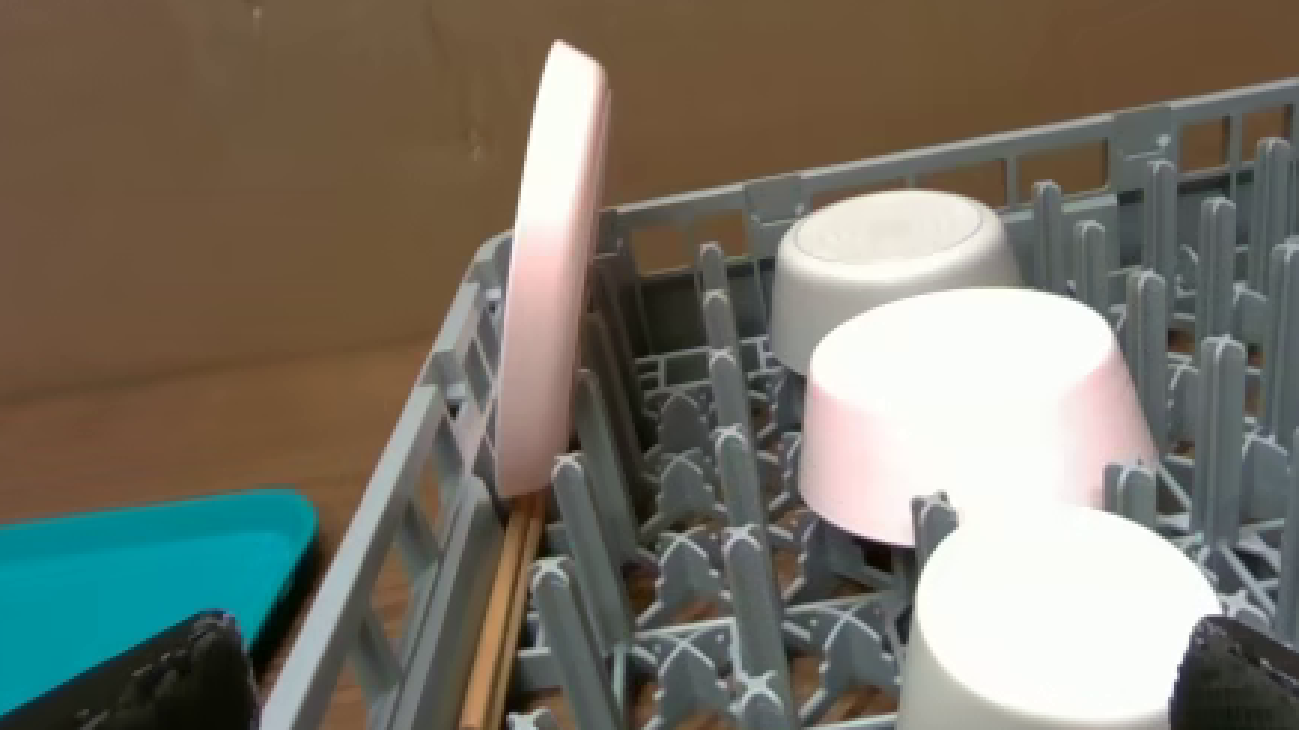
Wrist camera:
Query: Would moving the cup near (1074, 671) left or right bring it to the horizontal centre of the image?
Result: left
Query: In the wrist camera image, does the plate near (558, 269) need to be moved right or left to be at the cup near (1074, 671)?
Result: right
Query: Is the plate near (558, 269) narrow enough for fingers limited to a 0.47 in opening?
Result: nope
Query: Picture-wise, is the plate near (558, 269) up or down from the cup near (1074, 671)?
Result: up
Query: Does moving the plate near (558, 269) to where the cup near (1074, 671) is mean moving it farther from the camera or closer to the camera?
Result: closer
